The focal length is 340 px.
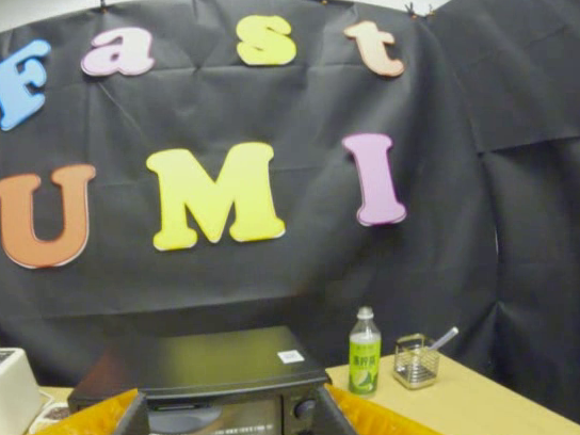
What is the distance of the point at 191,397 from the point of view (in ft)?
1.070

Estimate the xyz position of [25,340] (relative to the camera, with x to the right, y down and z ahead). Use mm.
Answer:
(-718, 371, 672)

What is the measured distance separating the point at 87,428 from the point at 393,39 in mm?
1581

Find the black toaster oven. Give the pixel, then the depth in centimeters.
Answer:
(206, 403), 32.9 centimeters

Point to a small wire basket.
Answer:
[417,361]

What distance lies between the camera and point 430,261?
1050mm

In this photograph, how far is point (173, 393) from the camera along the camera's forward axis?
326 mm

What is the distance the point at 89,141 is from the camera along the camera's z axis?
33.40 inches

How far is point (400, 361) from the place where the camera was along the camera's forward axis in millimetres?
639

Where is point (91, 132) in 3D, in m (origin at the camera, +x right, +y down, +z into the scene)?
(-0.560, -0.305, 0.854)

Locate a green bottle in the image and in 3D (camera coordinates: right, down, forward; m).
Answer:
[364, 351], at (0.150, 0.285, 0.600)

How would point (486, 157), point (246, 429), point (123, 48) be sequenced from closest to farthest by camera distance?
point (246, 429), point (123, 48), point (486, 157)

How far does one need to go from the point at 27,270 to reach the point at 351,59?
132.6 centimetres

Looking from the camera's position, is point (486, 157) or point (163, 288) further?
point (486, 157)

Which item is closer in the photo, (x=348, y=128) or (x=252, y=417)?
(x=252, y=417)

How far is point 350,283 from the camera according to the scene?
96.7 centimetres

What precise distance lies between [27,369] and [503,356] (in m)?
1.460

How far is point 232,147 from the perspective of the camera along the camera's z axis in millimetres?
968

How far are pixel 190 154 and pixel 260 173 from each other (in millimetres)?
208

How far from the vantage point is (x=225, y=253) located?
89.3 centimetres
